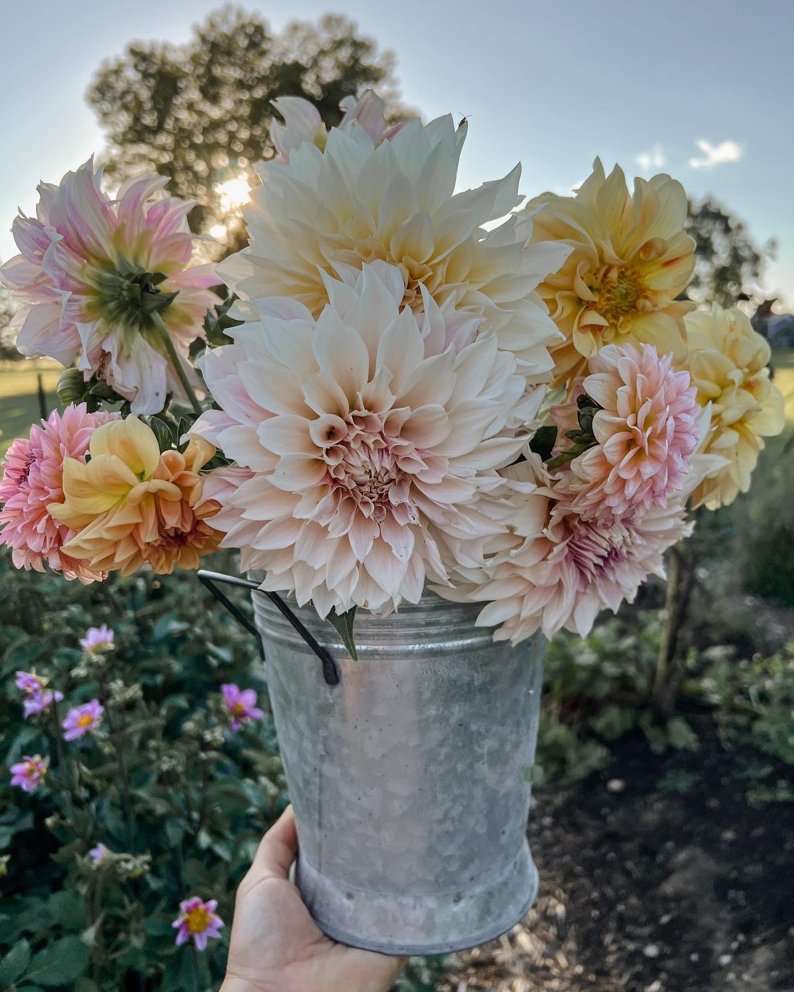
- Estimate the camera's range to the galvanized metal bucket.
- 77 cm
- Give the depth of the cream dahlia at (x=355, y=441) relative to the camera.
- 60 cm
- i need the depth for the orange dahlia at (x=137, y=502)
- 62 cm
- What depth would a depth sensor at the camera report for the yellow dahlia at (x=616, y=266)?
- 69 cm
